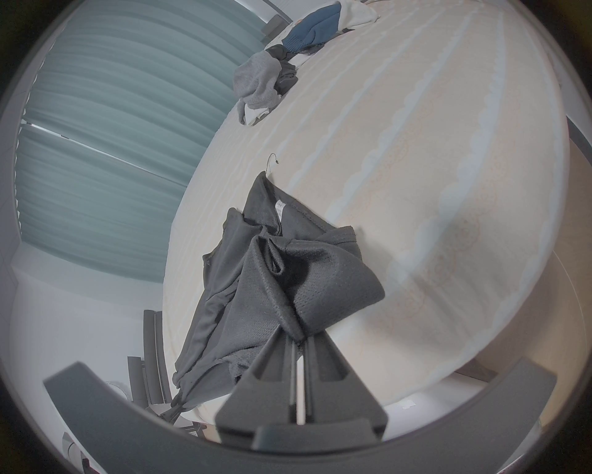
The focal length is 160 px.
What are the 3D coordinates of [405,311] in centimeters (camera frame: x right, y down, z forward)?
(7.0, 4.7, 8.4)

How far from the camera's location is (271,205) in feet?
0.616

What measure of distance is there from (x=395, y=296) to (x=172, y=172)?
183.3 centimetres

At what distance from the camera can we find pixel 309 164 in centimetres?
18.5

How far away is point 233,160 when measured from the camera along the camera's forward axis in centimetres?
39.3

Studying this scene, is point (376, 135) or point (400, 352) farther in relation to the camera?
point (376, 135)

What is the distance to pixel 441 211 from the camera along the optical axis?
0.082 m

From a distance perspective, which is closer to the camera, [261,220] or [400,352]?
[400,352]

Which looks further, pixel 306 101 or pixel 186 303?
pixel 186 303

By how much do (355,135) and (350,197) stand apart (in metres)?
0.075

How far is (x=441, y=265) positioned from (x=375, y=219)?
5.7cm

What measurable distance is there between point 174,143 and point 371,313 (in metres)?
1.776

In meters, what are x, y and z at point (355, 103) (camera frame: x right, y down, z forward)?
(0.075, -0.168, 0.157)

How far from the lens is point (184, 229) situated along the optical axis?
2.225ft

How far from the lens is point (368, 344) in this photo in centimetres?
9.3

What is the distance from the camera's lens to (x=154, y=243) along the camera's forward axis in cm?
159.9

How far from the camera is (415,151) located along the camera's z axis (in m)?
0.100

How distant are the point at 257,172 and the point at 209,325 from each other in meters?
0.278

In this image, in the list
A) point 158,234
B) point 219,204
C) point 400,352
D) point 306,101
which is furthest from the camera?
point 158,234

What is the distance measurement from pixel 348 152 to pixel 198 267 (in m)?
0.412

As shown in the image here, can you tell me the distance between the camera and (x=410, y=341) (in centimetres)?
7.6

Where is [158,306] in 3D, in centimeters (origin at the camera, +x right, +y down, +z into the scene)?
(-203.7, 102.1, 178.2)

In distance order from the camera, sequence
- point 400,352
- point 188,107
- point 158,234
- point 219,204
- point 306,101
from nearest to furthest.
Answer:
point 400,352 → point 306,101 → point 219,204 → point 188,107 → point 158,234
